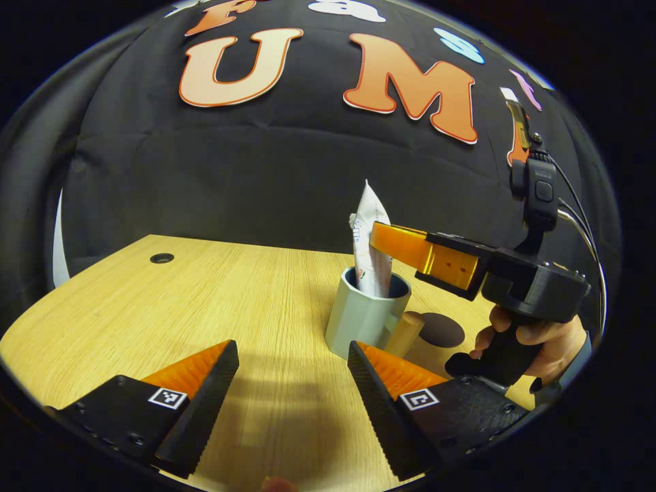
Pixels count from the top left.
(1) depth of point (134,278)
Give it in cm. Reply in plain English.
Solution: In this image, the depth of point (134,278) is roughly 29.2 cm.
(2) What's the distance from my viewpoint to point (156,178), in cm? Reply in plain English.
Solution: The distance from the camera to point (156,178) is 42.6 cm.
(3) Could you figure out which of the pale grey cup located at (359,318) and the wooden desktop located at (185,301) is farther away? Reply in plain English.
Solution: For the pale grey cup located at (359,318) versus the wooden desktop located at (185,301), the deeper object is the wooden desktop.
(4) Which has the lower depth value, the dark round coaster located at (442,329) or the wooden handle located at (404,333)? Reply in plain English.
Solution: Of the dark round coaster located at (442,329) and the wooden handle located at (404,333), nearest the camera position is the wooden handle.
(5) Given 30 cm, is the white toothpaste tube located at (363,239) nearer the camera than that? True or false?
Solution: true
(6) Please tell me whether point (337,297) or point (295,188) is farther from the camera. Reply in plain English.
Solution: Out of point (337,297) and point (295,188), the one further from the camera is point (295,188).
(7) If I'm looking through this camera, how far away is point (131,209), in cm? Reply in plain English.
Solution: Point (131,209) lies at roughly 44.0 cm from the camera.
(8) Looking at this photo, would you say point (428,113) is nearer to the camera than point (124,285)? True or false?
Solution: false
